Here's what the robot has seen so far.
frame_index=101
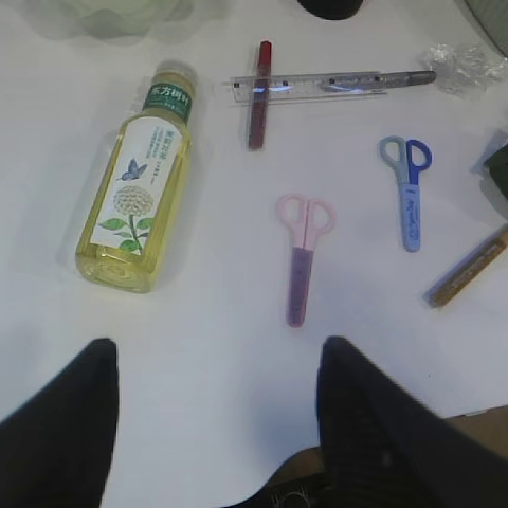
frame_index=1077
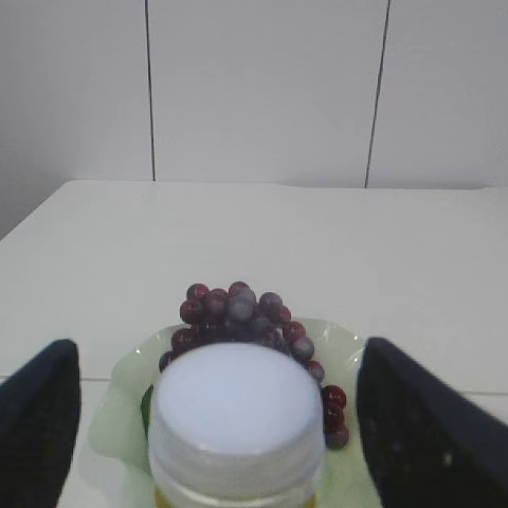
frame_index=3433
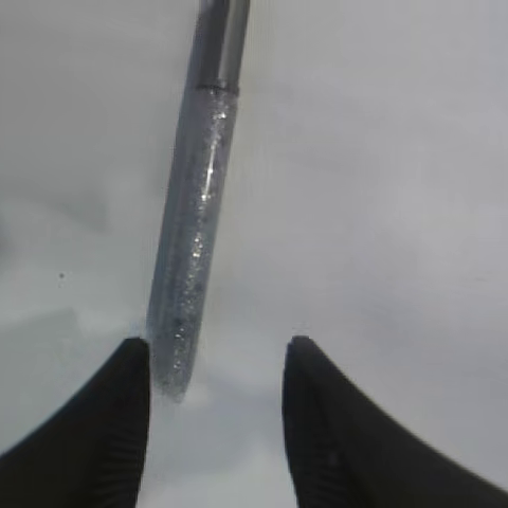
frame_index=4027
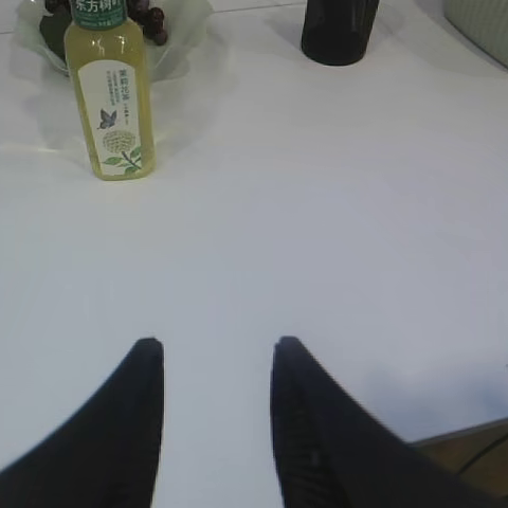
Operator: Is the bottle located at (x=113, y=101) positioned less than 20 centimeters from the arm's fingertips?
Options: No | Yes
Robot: No
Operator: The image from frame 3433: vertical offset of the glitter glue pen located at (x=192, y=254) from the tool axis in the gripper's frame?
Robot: up by 0.6 centimeters
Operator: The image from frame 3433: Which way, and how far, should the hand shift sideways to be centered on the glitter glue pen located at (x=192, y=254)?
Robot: left by 0.8 centimeters
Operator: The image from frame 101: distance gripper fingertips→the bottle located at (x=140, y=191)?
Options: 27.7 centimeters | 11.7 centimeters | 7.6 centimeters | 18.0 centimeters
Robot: 27.7 centimeters
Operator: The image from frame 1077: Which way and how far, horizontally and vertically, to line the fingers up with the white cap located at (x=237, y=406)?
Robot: right by 0.4 centimeters, down by 0.4 centimeters
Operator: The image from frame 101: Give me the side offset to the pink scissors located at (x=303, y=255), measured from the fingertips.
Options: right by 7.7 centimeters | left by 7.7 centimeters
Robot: right by 7.7 centimeters
